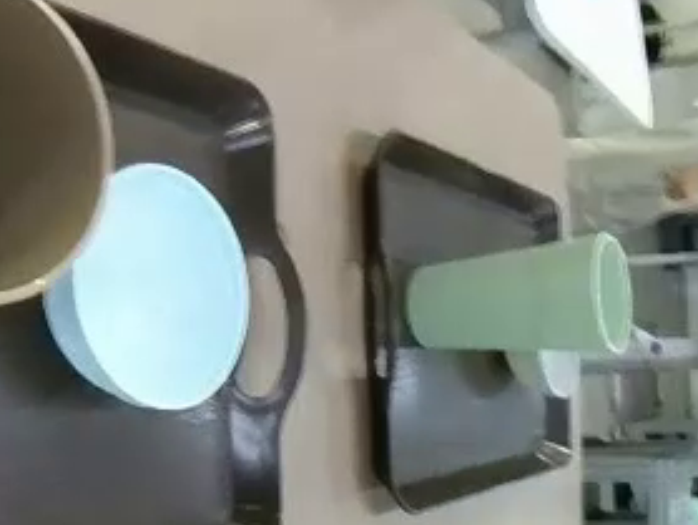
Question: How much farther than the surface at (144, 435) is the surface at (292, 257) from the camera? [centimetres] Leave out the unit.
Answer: 13.5

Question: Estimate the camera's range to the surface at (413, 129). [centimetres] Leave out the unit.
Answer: 76.0

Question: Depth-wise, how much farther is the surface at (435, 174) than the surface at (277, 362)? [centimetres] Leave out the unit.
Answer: 19.7

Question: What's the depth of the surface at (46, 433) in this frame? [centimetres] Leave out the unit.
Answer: 40.9

